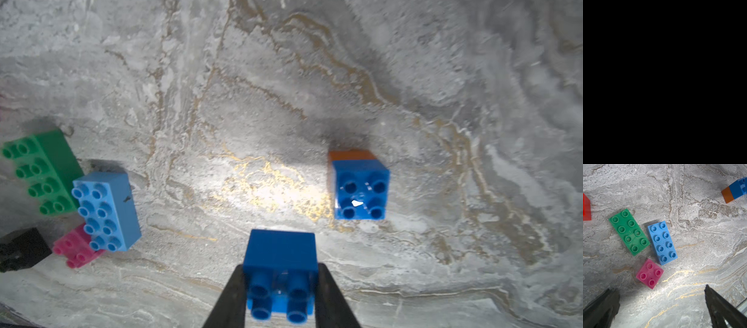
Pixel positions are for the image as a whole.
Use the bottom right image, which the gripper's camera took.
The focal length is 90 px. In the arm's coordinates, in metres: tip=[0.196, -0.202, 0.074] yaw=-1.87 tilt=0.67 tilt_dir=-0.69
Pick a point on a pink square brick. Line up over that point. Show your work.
Pink square brick: pixel (649, 273)
Going straight down, the gripper lands at: (654, 282)
Error right in the image ≈ -0.006 m
Error up in the image ≈ 0.011 m
Image right, in the arm's axes = (cos(yaw), sin(yaw)) = (cos(-1.87), sin(-1.87)) = (-0.295, -0.956)
Image up, in the arm's axes = (-sin(yaw), cos(yaw)) = (0.956, -0.295)
Move = error right * image right + error up * image up = -0.006 * (-0.295, -0.956) + 0.011 * (0.956, -0.295) = (0.012, 0.002) m
Target = tip + move = (0.196, -0.202) + (0.012, 0.002) = (0.208, -0.200) m
Distance to move = sqrt(0.012^2 + 0.002^2) = 0.012 m
Lined up before moving (within 0.02 m)? 0.012 < 0.02, so yes
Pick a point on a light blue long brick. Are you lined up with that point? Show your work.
Light blue long brick: pixel (662, 242)
Going straight down, the gripper lands at: (654, 282)
Error right in the image ≈ 0.015 m
Error up in the image ≈ 0.057 m
Image right, in the arm's axes = (cos(yaw), sin(yaw)) = (cos(-1.87), sin(-1.87)) = (-0.295, -0.956)
Image up, in the arm's axes = (-sin(yaw), cos(yaw)) = (0.956, -0.295)
Move = error right * image right + error up * image up = 0.015 * (-0.295, -0.956) + 0.057 * (0.956, -0.295) = (0.050, -0.031) m
Target = tip + move = (0.196, -0.202) + (0.050, -0.031) = (0.246, -0.233) m
Distance to move = sqrt(0.050^2 + (-0.031)^2) = 0.059 m
Lined up (within 0.02 m)? 0.059 >= 0.02, so no
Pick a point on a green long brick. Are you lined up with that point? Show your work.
Green long brick: pixel (629, 232)
Going straight down, the gripper lands at: (654, 282)
Error right in the image ≈ -0.036 m
Error up in the image ≈ 0.069 m
Image right, in the arm's axes = (cos(yaw), sin(yaw)) = (cos(-1.87), sin(-1.87)) = (-0.295, -0.956)
Image up, in the arm's axes = (-sin(yaw), cos(yaw)) = (0.956, -0.295)
Move = error right * image right + error up * image up = -0.036 * (-0.295, -0.956) + 0.069 * (0.956, -0.295) = (0.077, 0.014) m
Target = tip + move = (0.196, -0.202) + (0.077, 0.014) = (0.273, -0.188) m
Distance to move = sqrt(0.077^2 + 0.014^2) = 0.078 m
Lined up (within 0.02 m)? 0.078 >= 0.02, so no
